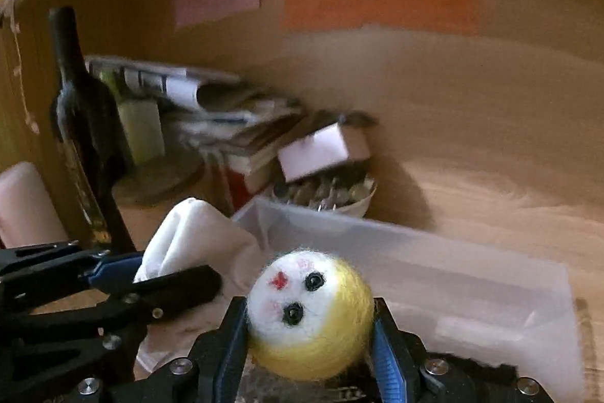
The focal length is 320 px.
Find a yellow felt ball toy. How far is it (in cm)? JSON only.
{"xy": [310, 305], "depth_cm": 10.4}
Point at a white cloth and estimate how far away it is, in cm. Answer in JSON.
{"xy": [193, 236], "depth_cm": 14.3}
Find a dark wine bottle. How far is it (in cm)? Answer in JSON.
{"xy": [88, 127], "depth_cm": 22.4}
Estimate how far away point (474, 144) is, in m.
0.28
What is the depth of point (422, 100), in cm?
28.0
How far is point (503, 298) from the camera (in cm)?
20.3
